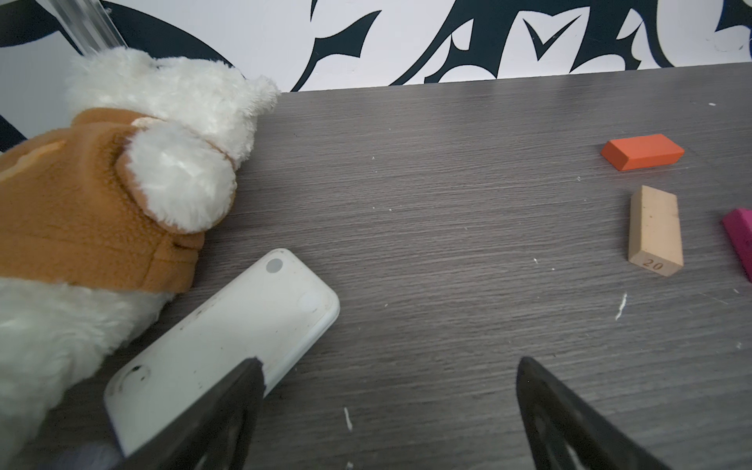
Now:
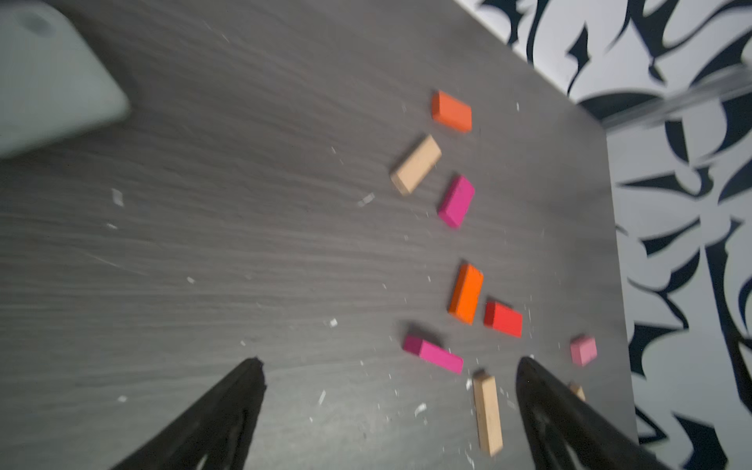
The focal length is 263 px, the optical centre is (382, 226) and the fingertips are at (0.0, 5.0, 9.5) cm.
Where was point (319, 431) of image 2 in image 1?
out of view
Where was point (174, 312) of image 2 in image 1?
out of view
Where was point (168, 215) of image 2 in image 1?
[401, 424]
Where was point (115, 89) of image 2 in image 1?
[330, 293]
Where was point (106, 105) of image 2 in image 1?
[325, 311]
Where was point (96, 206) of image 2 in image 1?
[331, 440]
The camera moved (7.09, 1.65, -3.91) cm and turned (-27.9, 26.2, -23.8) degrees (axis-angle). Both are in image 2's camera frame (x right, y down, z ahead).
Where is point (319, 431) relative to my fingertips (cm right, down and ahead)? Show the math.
In image 1: out of view, so can't triangulate
Depth ~ 22.0 cm
Right of the camera ~ -5.4 cm
Down from the camera ~ 16.2 cm
Offset = (right, down, depth) - fingertips = (-5.4, 16.2, 22.0) - (0.0, 5.0, 9.5) = (-5.4, 11.2, 12.5) cm
Would the fingertips close on that exact spot? no
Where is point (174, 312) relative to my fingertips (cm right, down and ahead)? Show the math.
In image 1: out of view, so can't triangulate
Depth ~ 18.2 cm
Right of the camera ~ -14.5 cm
Down from the camera ~ 5.7 cm
Offset = (right, down, depth) - fingertips = (-14.5, 5.7, 18.2) - (0.0, 5.0, 9.5) = (-14.5, 0.7, 8.7) cm
Would the fingertips close on that exact spot? no
